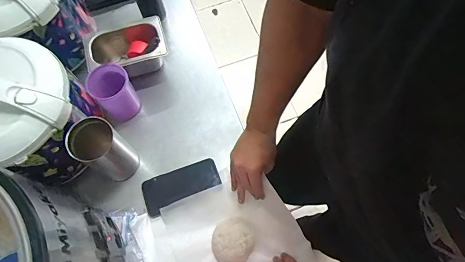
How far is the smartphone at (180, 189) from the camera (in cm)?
72.3
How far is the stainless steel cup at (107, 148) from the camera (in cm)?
68.2
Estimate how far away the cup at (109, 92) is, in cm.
75.4
